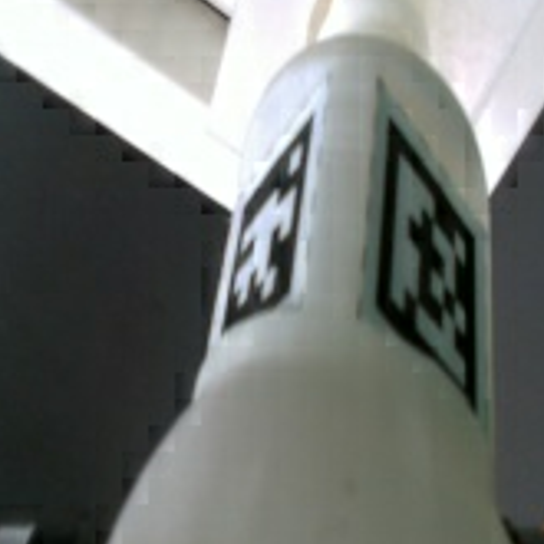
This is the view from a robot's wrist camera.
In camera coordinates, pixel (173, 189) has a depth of twenty-two centimetres.
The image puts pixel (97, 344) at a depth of twenty-seven centimetres.
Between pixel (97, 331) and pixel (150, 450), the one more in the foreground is pixel (97, 331).
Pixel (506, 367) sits twenty-five centimetres from the camera.
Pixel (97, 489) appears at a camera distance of thirty-three centimetres.
